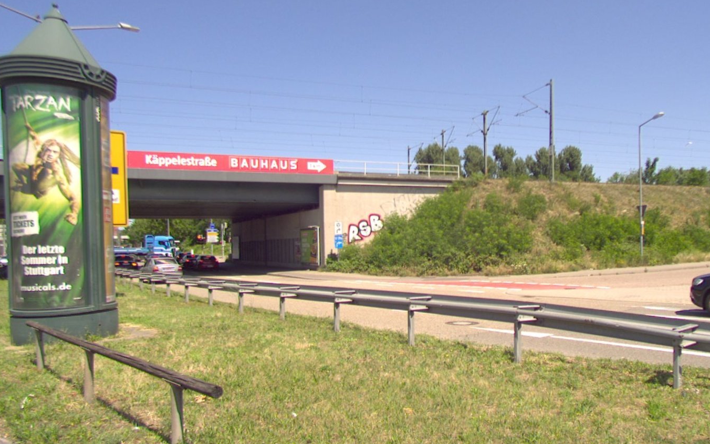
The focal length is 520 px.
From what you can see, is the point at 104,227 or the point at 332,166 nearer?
the point at 104,227

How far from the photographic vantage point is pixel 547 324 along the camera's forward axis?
6658mm

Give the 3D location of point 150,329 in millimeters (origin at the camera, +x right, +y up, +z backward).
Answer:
(-3718, -1922, -9957)

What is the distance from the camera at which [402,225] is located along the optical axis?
3542 cm

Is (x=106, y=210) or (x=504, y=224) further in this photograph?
(x=504, y=224)

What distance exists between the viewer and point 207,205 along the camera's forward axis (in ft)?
127

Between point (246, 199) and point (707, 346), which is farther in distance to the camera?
point (246, 199)

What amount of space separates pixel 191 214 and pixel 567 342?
144ft

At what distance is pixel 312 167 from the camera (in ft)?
123

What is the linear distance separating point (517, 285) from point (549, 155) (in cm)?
2225

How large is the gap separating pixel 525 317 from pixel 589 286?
17.7 m

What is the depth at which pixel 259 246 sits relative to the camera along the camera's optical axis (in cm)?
5320

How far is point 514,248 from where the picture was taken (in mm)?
30701

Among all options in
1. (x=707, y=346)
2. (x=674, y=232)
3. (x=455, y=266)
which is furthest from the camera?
(x=674, y=232)

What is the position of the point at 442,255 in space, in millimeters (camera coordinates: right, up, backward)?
(5383, -1971, -31435)

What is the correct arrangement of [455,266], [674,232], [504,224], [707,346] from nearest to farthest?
[707,346], [455,266], [504,224], [674,232]

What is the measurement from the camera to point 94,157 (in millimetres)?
9095

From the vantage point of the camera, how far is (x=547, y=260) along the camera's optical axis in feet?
98.3

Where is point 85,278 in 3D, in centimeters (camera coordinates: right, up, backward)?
(-430, -89, -888)

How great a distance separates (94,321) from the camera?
885cm

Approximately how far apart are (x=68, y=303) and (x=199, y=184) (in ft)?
96.7

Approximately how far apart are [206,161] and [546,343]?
30.3m

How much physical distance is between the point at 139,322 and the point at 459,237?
2483cm
